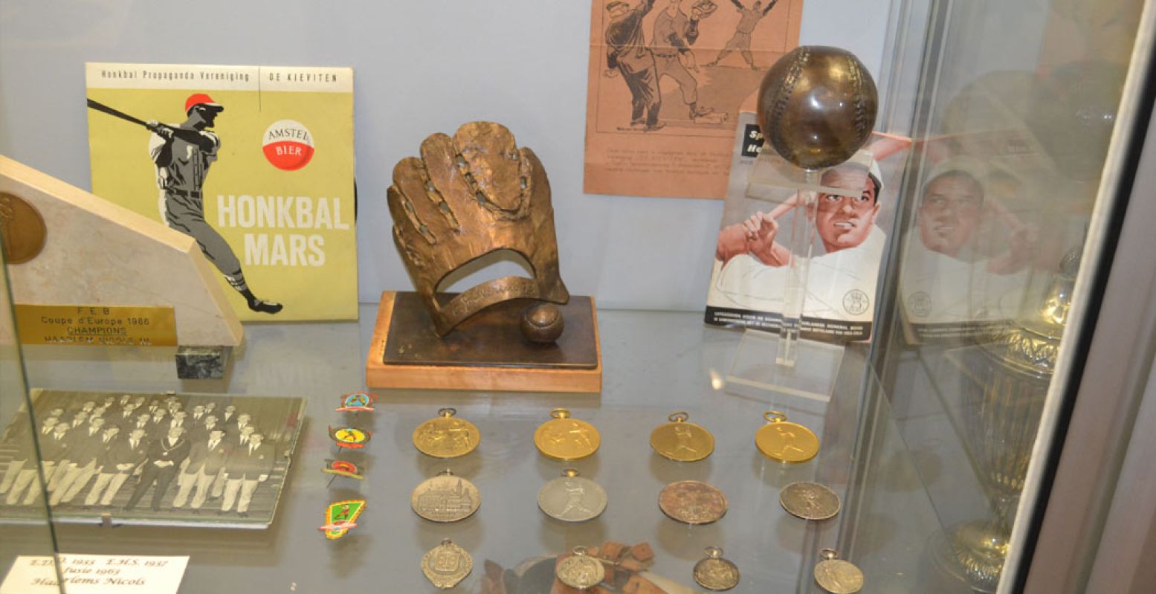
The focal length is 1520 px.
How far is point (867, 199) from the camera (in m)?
1.007
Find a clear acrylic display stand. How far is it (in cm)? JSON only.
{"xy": [789, 346], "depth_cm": 101.7}
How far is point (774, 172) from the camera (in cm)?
97.0
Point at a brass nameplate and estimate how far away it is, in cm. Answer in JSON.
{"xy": [97, 325], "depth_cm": 93.1}
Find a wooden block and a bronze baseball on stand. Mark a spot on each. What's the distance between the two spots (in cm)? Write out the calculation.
Wooden block: at (472, 372), depth: about 95.2 cm
Bronze baseball on stand: at (818, 106), depth: about 87.6 cm
Gap in the image plane: about 25.8 cm
Depth gap = 95.2 - 87.6 = 7.6 cm
Distance = sqrt(gap in the image plane^2 + depth gap^2) = sqrt(25.8^2 + 7.6^2) = 26.9 cm
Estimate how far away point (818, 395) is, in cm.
98.2
